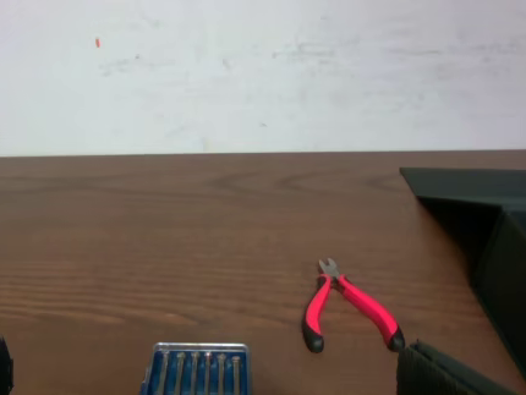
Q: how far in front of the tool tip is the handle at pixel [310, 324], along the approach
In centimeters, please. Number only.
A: 16.6
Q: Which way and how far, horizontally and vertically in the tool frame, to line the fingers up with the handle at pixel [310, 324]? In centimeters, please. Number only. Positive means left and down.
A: -7.9, 13.2
